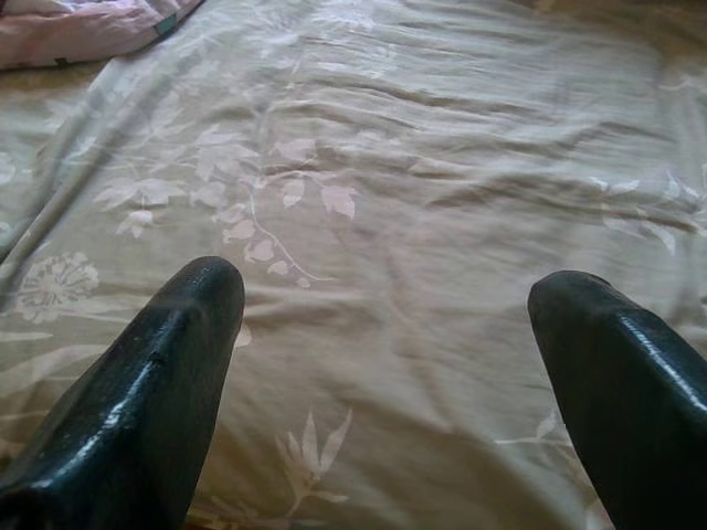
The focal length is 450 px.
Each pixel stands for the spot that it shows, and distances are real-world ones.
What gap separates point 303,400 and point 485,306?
0.15m

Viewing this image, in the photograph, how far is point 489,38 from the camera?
0.54 m

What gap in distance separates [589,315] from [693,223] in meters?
0.41

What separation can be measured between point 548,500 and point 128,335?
0.975 ft

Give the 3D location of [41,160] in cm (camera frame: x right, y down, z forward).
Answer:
(-27.8, -9.3, 39.5)

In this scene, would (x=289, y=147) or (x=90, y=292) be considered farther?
(x=289, y=147)

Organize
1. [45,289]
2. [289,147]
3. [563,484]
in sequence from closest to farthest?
[563,484] < [45,289] < [289,147]

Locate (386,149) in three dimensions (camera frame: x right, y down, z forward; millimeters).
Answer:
(31, -111, 427)

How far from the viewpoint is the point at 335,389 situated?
0.30m

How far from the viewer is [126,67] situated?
1.536 ft

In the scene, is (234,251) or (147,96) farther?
(147,96)

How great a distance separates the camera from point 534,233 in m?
0.38

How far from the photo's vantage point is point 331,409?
0.980 feet

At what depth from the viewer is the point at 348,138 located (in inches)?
16.99

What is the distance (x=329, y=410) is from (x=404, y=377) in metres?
0.06

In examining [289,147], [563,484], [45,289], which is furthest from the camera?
[289,147]

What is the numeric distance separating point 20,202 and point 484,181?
0.40 metres

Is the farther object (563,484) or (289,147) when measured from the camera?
(289,147)

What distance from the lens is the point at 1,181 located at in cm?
37.9

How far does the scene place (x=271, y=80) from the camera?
0.47 m

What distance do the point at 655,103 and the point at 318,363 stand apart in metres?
0.47

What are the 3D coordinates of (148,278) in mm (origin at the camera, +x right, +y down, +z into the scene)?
(-157, 11, 341)

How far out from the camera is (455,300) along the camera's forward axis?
341mm
